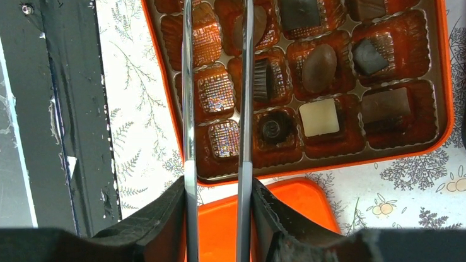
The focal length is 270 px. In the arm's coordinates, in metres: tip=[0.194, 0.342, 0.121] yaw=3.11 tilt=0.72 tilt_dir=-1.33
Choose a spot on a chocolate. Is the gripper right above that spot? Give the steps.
Chocolate: at (318, 70)
Where the gripper would land: (247, 146)
Gap right in the picture ≈ 0.058 m
Gap up in the picture ≈ 0.066 m
Picture right, in the arm's axes = (cos(yaw), sin(yaw)) = (cos(3.11), sin(3.11)) = (-1.000, 0.032)
Picture up, in the arm's axes = (-sin(yaw), cos(yaw)) = (-0.032, -1.000)
Move = gap right × picture right + gap up × picture up = 0.058 × (-1.000, 0.032) + 0.066 × (-0.032, -1.000) = (-0.060, -0.064) m
Goal = tip + move = (0.194, 0.342) + (-0.060, -0.064) = (0.134, 0.278) m
Length of the move = √((-0.060)² + (-0.064)²) = 0.088 m
Lined up (within 0.02 m)? 0.088 ≥ 0.02, so no
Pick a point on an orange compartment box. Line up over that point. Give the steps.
Orange compartment box: at (403, 28)
Where the gripper would land: (247, 146)
Gap right in the picture ≈ 0.109 m
Gap up in the picture ≈ 0.090 m
Picture right, in the arm's axes = (cos(yaw), sin(yaw)) = (cos(3.11), sin(3.11)) = (-1.000, 0.032)
Picture up, in the arm's axes = (-sin(yaw), cos(yaw)) = (-0.032, -1.000)
Move = gap right × picture right + gap up × picture up = 0.109 × (-1.000, 0.032) + 0.090 × (-0.032, -1.000) = (-0.112, -0.087) m
Goal = tip + move = (0.194, 0.342) + (-0.112, -0.087) = (0.082, 0.255) m
Length of the move = √((-0.112)² + (-0.087)²) = 0.142 m
Already lined up (within 0.02 m)? 0.142 ≥ 0.02, so no
